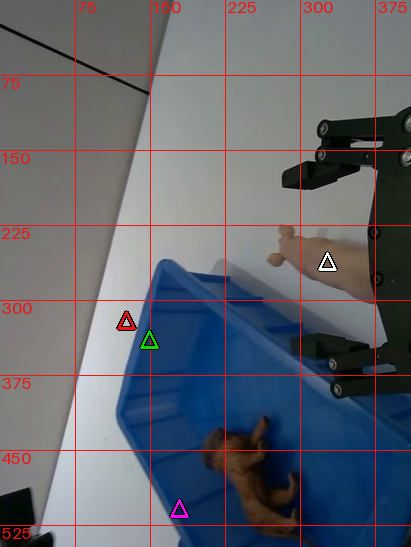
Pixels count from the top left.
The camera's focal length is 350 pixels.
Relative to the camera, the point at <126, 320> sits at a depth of 51.5 centimetres.
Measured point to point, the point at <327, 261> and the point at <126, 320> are 36.3 centimetres apart.
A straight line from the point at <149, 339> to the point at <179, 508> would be 14.2 centimetres long.
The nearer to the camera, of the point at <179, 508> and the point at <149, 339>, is the point at <179, 508>.
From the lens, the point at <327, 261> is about 21.6 centimetres away.
